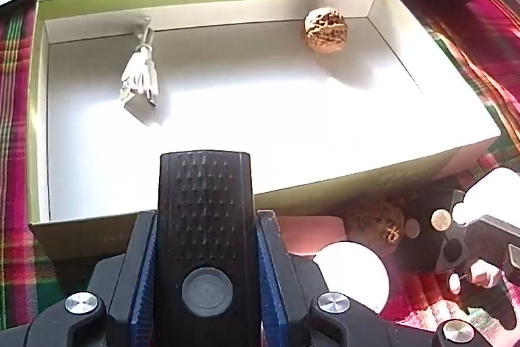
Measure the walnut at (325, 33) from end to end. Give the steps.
True size ≈ 3.0 cm
Edge pixels: (325, 7), (325, 53)
Size in pixels = 53 − 7 = 46 px
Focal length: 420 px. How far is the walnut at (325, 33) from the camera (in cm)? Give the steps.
Distance = focal length × true size / size in pixels = 420 × 3.0 / 46 = 27.4 cm
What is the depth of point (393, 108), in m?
0.244
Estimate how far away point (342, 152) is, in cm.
21.9
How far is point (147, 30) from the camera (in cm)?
24.5
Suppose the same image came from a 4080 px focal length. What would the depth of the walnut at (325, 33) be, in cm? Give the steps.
Distance = focal length × true size / size in pixels = 4080 × 3.0 / 46 = 266.1 cm
